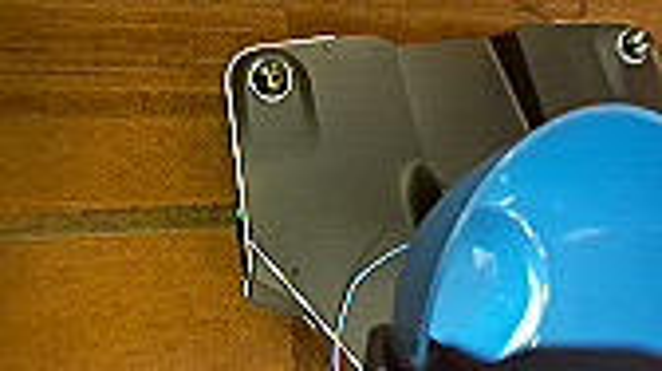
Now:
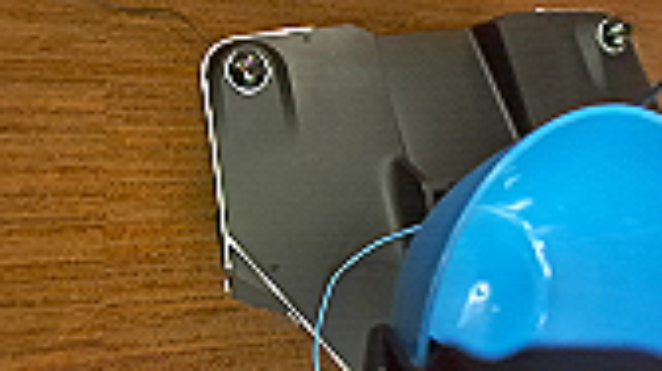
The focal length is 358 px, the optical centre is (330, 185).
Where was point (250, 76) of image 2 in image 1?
[273, 84]
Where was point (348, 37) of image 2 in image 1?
[369, 46]
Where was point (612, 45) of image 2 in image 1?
[633, 56]
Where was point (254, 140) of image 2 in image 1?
[278, 145]
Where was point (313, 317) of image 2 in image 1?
[332, 322]
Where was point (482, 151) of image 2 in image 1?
hidden
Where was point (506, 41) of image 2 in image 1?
[525, 51]
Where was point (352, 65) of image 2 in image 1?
[373, 73]
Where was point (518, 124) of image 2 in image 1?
hidden
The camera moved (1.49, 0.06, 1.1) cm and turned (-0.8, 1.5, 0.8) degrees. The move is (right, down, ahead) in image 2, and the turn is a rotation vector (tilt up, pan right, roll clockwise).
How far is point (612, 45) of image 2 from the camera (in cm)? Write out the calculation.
Same point in image 1: (633, 56)
Lens distortion: small
Corrected for the turn = (633, 56) rotated by (0.8, -1.5, -0.8) degrees = (617, 49)
Disparity in x = 617 − 612 = 5 px, too small to triangulate
Depth by eye ≈ 54.7 cm
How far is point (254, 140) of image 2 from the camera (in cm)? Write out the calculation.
Same point in image 1: (278, 145)
Lens distortion: small
Corrected for the turn = (278, 145) rotated by (0.8, -1.5, -0.8) degrees = (268, 141)
Disparity in x = 268 − 254 = 14 px
Pixels from centre = 268 − 330 = -62 px
Depth = (focal length × move right − pixels from centre × move ahead) / disparity = (358 × 1.49 − (-62) × 1.1) / 14 = (533.42 − (-68.2)) / 14 = 601.62 / 14 = 43.0 cm
